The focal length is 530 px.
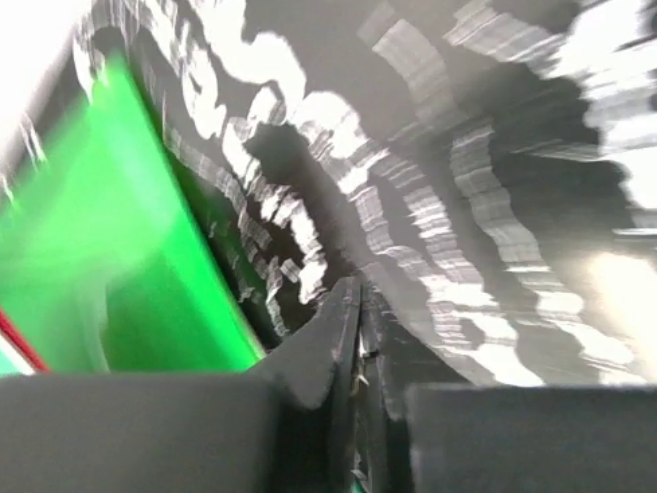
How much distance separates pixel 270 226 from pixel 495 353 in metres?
0.121

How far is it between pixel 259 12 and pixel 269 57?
0.019 meters

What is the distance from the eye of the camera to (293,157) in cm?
23.8

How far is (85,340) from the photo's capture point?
0.412 meters

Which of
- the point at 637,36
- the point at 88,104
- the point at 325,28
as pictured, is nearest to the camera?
the point at 637,36

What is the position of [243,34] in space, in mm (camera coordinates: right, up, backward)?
(-38, 95, -233)

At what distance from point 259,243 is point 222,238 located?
2.7cm

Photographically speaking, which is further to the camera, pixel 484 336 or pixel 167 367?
pixel 167 367

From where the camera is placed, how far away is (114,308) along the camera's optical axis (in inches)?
14.52

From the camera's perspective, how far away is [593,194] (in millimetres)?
168

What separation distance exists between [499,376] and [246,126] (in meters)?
0.159

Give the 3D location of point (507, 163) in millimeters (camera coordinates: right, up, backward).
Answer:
(64, 30, -182)

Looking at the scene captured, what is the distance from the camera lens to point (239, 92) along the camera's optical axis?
24.5 centimetres

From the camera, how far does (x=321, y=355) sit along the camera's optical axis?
0.091m

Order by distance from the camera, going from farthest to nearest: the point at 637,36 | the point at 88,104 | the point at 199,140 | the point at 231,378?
the point at 88,104, the point at 199,140, the point at 637,36, the point at 231,378

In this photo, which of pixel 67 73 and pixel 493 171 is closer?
pixel 493 171

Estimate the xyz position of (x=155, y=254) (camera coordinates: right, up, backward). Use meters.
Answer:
(-0.102, -0.004, -0.319)

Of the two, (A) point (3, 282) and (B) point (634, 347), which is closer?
(B) point (634, 347)

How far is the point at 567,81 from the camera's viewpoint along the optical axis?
0.529ft

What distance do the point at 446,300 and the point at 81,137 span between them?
24.4 centimetres

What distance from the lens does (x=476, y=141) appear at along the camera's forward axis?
18.6cm

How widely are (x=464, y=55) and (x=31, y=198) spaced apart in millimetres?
338

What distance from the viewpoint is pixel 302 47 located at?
0.711ft
